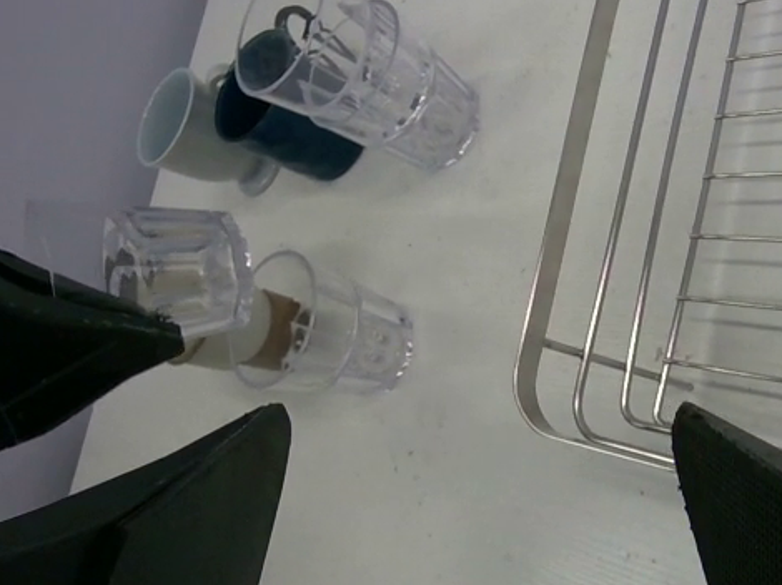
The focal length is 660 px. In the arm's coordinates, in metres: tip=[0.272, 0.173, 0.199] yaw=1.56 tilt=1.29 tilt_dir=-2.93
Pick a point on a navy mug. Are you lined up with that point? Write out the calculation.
Navy mug: at (272, 132)
Where the gripper would land if lowered straight down: (742, 478)
Offset right in the picture ≈ -0.266 m
Offset up in the picture ≈ 0.252 m
Picture right, in the arm's axes = (cos(yaw), sin(yaw)) = (cos(1.56), sin(1.56)) = (0.011, 1.000)
Picture up, in the arm's axes = (-sin(yaw), cos(yaw)) = (-1.000, 0.011)
Move = offset right · picture right + offset up · picture up = -0.266 · (0.011, 1.000) + 0.252 · (-1.000, 0.011) = (-0.255, -0.263) m
Target = tip + move = (0.272, 0.173) + (-0.255, -0.263) = (0.017, -0.090) m
Length of the move = √((-0.255)² + (-0.263)²) = 0.366 m
Lined up (within 0.02 m)? 0.366 ≥ 0.02, so no
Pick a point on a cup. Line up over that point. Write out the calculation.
Cup: at (330, 54)
Where the gripper would land if lowered straight down: (742, 478)
Offset right in the picture ≈ -0.146 m
Offset up in the picture ≈ 0.223 m
Picture right, in the arm's axes = (cos(yaw), sin(yaw)) = (cos(1.56), sin(1.56)) = (0.011, 1.000)
Picture up, in the arm's axes = (-sin(yaw), cos(yaw)) = (-1.000, 0.011)
Move = offset right · picture right + offset up · picture up = -0.146 · (0.011, 1.000) + 0.223 · (-1.000, 0.011) = (-0.225, -0.144) m
Target = tip + move = (0.272, 0.173) + (-0.225, -0.144) = (0.047, 0.029) m
Length of the move = √((-0.225)² + (-0.144)²) = 0.267 m
Already lined up (within 0.02 m)? 0.267 ≥ 0.02, so no
